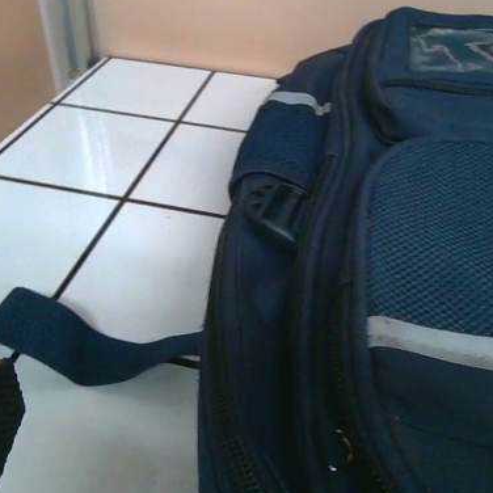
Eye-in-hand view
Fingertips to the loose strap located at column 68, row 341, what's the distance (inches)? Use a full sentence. The separation between the fingertips and the loose strap located at column 68, row 341 measures 6.0in.
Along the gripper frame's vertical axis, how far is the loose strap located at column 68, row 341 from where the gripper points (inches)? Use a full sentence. For the arm to point straight at the loose strap located at column 68, row 341, its up/down shift in gripper coordinates is 3.1in down.
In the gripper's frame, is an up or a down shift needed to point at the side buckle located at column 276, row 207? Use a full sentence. In the tool frame, pointing straight at the side buckle located at column 276, row 207 requires the gripper to move down.
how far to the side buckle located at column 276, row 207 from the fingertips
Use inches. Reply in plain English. Distance from the fingertips to the side buckle located at column 276, row 207: 5.0in.
